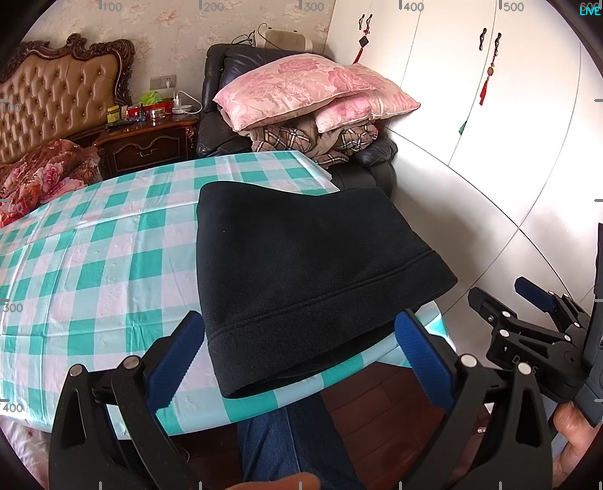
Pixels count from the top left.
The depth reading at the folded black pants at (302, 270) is 0.248 meters.
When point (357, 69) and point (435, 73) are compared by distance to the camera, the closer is point (435, 73).
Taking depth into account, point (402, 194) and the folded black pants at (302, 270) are 1.011 meters apart.
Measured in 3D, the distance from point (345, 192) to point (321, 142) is 0.606 meters.
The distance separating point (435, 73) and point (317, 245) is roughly 1.029 meters.
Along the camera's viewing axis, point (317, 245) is 0.279 meters out.
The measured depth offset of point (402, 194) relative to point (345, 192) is 0.705 meters.
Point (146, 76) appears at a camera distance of 0.884 meters.
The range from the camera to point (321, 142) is 0.866 meters.
